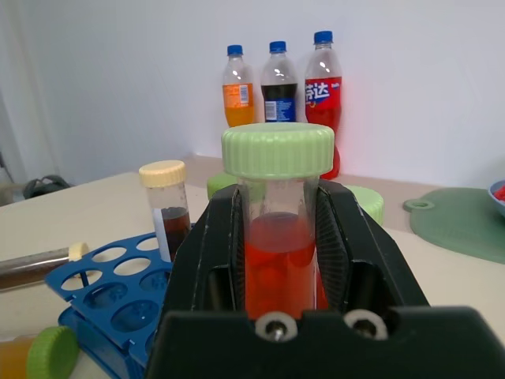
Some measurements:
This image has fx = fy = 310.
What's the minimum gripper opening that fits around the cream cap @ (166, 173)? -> The span of the cream cap @ (166, 173) from edge to edge is 3.2 cm.
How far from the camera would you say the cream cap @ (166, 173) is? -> Relative to the camera, the cream cap @ (166, 173) sits at a depth of 21.8 cm.
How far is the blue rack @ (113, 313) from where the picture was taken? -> The blue rack @ (113, 313) is at a depth of 18.5 cm.
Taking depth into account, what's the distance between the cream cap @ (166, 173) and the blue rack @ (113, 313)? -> Taking depth into account, the cream cap @ (166, 173) and the blue rack @ (113, 313) are 9.5 cm apart.
